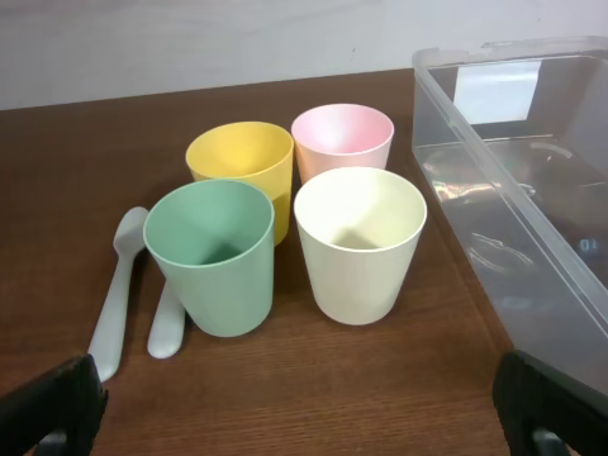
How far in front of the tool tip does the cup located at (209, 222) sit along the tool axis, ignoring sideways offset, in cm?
18.3 centimetres.
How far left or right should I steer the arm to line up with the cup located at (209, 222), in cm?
6.3 centimetres to the left.
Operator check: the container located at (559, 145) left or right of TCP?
Right.
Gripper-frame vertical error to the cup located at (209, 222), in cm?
4.7 centimetres down.
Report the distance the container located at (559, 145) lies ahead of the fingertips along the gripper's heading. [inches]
13.7 inches.
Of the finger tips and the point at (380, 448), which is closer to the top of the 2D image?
The finger tips.
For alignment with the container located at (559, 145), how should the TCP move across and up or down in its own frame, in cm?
26.5 centimetres to the right, then 3.6 centimetres down.
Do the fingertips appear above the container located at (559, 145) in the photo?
No.
